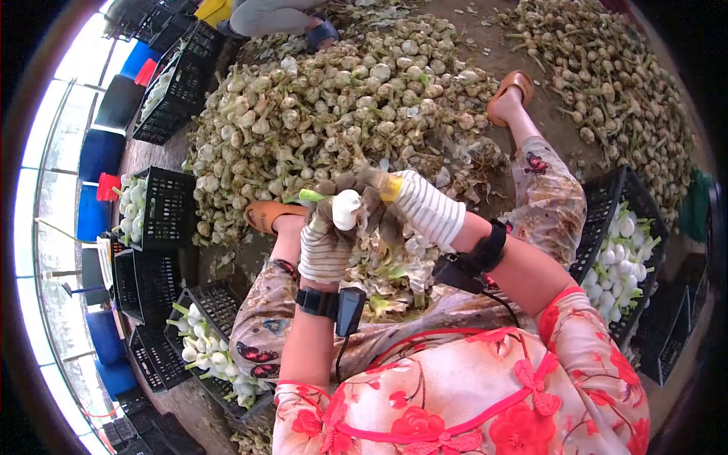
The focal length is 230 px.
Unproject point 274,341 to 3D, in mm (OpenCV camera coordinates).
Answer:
(-188, 199, 405)

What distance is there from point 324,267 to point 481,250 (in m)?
0.197

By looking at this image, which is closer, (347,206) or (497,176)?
(347,206)

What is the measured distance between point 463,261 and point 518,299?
10.2 cm

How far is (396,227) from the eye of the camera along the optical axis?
0.943ft

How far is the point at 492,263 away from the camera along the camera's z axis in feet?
0.803

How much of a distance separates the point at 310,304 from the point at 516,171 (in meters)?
0.488

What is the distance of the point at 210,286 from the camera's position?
66.1cm

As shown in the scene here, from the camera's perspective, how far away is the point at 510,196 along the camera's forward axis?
0.591 metres

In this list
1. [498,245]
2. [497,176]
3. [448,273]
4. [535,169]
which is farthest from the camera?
[497,176]

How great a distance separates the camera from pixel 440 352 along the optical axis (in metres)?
0.228

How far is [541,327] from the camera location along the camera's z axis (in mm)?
222

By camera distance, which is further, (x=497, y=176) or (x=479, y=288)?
(x=497, y=176)

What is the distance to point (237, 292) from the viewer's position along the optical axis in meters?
0.742

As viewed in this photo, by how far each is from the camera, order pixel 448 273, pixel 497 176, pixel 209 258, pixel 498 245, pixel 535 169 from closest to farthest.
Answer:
pixel 498 245 → pixel 448 273 → pixel 535 169 → pixel 497 176 → pixel 209 258

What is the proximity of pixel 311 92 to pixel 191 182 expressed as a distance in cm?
59.2

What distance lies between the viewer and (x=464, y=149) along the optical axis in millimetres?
597

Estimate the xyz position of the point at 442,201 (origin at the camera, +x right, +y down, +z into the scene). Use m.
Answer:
(0.077, -0.041, 0.234)

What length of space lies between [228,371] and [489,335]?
712mm

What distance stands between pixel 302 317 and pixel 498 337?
0.829 ft

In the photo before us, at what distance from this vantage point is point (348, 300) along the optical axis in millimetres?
303

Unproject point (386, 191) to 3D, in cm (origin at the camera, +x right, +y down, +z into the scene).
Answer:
(1.7, -4.9, 22.7)
